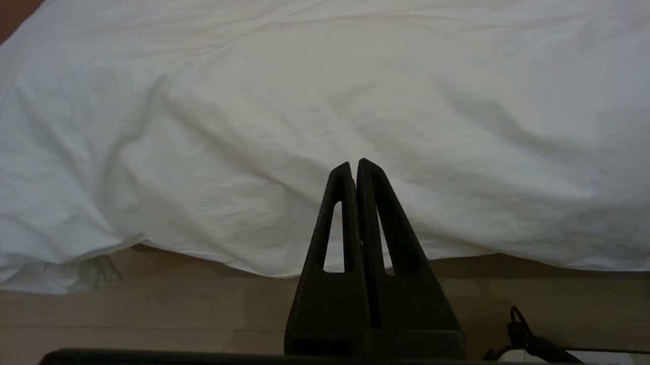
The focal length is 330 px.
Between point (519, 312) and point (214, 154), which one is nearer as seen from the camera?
point (214, 154)

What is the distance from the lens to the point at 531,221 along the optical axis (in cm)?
33.4

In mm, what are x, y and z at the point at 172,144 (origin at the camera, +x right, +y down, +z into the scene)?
(-157, -44, 338)

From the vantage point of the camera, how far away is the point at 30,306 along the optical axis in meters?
0.807

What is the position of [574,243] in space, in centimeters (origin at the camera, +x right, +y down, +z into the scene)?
(26.6, 5.9, 35.5)

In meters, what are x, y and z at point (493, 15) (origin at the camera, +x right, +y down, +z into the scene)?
(0.189, -0.197, 0.374)

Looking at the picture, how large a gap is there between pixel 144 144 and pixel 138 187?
0.048 meters

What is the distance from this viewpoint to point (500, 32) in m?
0.350

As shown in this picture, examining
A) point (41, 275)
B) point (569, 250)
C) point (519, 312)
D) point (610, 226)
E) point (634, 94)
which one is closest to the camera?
point (634, 94)

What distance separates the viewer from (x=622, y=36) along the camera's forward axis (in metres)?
0.324

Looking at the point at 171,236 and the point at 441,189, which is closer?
the point at 441,189

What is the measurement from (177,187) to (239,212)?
2.70 inches

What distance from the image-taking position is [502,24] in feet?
1.180

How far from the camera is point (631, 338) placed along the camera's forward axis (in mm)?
692

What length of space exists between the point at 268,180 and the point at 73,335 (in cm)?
75.4

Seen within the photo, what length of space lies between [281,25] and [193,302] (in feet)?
2.194

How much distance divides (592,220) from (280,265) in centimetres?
33.0

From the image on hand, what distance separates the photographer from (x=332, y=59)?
329 millimetres

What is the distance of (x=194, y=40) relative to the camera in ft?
1.178

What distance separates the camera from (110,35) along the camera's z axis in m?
0.367

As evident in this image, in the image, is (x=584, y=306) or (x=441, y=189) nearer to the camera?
(x=441, y=189)

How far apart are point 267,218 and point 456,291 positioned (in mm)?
582

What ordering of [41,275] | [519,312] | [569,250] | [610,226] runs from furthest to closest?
[519,312]
[41,275]
[569,250]
[610,226]
